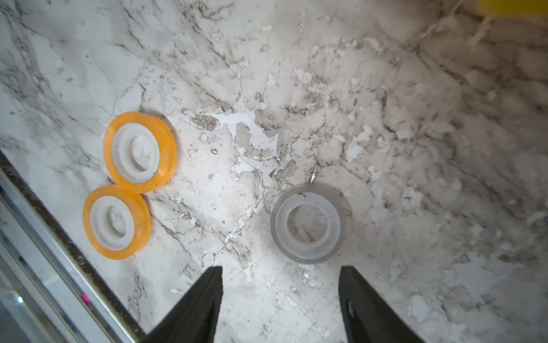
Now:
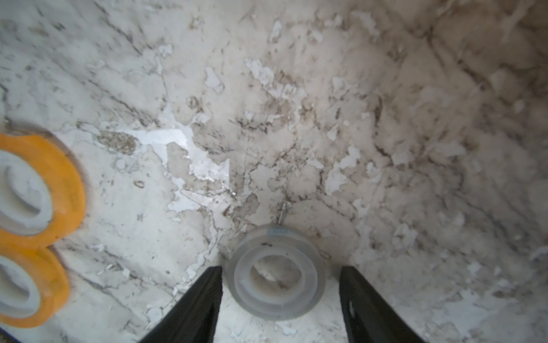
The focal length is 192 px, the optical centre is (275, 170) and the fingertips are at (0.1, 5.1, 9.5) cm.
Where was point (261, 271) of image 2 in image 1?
[295, 224]
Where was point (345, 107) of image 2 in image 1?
[360, 97]
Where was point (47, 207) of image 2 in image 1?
[154, 163]
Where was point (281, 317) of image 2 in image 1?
[310, 260]
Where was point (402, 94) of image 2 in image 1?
[401, 88]
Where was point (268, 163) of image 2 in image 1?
[305, 137]
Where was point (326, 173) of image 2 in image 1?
[347, 145]
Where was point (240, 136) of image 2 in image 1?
[286, 118]
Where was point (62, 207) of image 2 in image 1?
[163, 164]
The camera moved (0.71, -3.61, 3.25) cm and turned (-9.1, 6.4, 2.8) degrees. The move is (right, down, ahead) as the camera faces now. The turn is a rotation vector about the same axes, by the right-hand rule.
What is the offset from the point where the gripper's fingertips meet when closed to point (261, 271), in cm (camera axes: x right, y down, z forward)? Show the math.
Match in image 1: (295, 224)
Lens distortion: small
Without the rotation = (295, 224) rotated by (9.1, -6.4, -2.8) degrees = (275, 192)
Parallax in y = 192 - 271 = -79 px
Pixels from centre = 192 - 170 = 22 px
Depth = (focal length * move down - pixels from centre * move ahead) / parallax = (192 * (-3.61) - 22 * 3.25) / (-79) = (-693.12 - 71.5) / (-79) = -764.62 / (-79) = 9.7 cm
Right of the camera: about -0.7 cm
Down from the camera: about 4.7 cm
From the fingertips = (right, down, depth) - fingertips = (-0.7, 4.7, 9.7) - (0.1, 5.1, 9.5) = (-0.8, -0.4, 0.2) cm
Is that point where the fingertips would close? yes
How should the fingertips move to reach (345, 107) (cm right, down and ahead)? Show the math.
Match in image 1: (360, 97)
Lens distortion: small
Without the rotation = (360, 97) rotated by (9.1, -6.4, -2.8) degrees = (336, 60)
Parallax in y = 60 - 107 = -47 px
Pixels from centre = 60 - 170 = -110 px
Depth = (focal length * move down - pixels from centre * move ahead) / parallax = (192 * (-3.61) - (-110) * 3.25) / (-47) = (-693.12 - (-357.5)) / (-47) = -335.62 / (-47) = 7.1 cm
Right of the camera = (x - centre x) * depth / focal length = (345 - 275) * 7.1 / 192 = 2.6 cm
Down from the camera = (y - centre y) * depth / focal length = (107 - 170) * 7.1 / 192 = -2.3 cm
From the fingertips = (right, down, depth) - fingertips = (2.6, -2.3, 7.1) - (0.1, 5.1, 9.5) = (2.5, -7.4, -2.4) cm
Is that point where the fingertips would close? no
